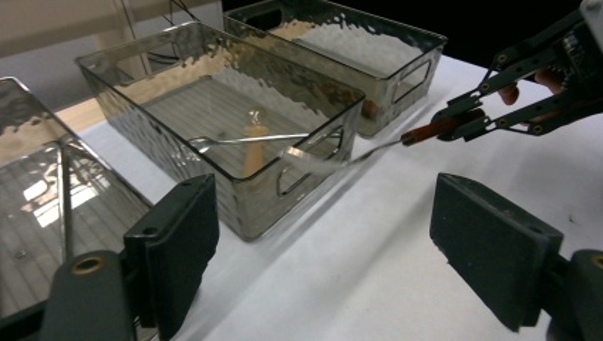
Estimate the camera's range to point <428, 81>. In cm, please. Roughly 40.6 cm from the viewpoint.
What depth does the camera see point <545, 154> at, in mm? 343 mm.
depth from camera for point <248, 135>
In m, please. Around 0.347 m.
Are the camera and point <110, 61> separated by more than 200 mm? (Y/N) Y
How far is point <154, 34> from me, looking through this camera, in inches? 14.3 in, roughly.
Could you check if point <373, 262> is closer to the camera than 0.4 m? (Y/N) Y
